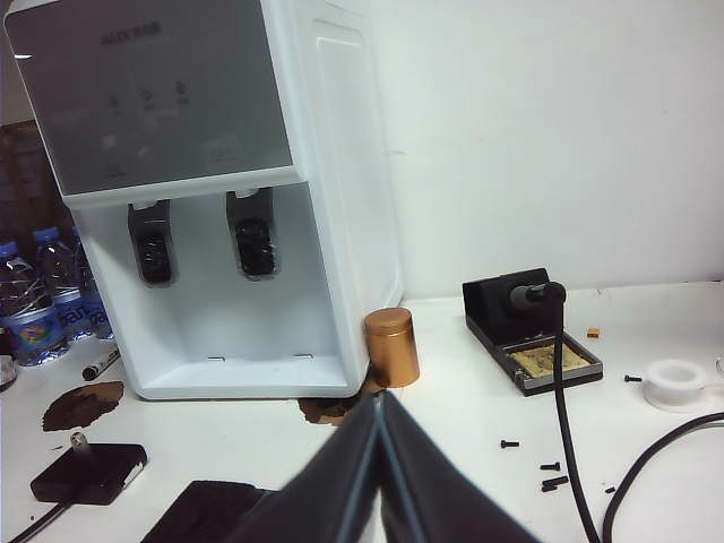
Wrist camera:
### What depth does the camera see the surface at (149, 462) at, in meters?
It's 0.443 meters away.

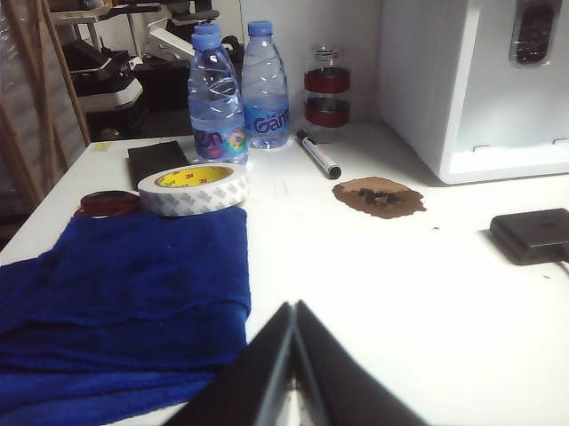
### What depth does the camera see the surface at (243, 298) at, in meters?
It's 0.317 meters away.

